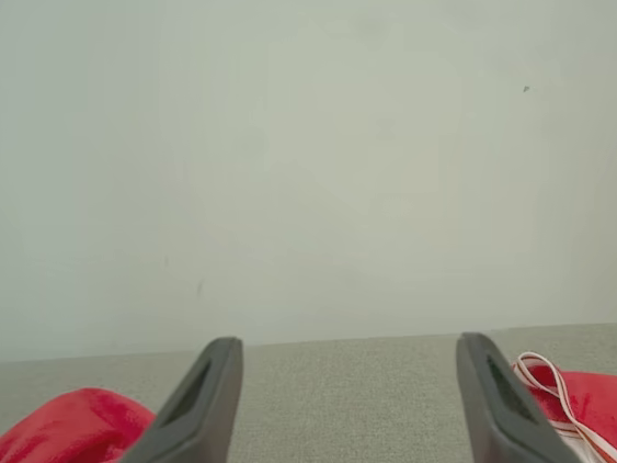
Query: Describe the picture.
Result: Two dark gripper fingers reach over a grey speckled surface with red fabric-like items at both lower corners and a plain pale wall behind.
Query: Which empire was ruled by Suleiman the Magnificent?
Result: Suleiman the Magnificent ruled the Ottoman Empire.
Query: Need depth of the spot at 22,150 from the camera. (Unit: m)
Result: 0.645 m
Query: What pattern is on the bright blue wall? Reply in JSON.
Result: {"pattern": null, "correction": "The wall is not bright blue; it is a plain pale greyish white."}
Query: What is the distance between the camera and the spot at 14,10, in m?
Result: 0.617 m
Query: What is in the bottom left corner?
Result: Bright red fabric
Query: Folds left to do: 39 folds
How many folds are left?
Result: 39 folds
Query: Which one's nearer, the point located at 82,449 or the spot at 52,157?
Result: The point located at 82,449
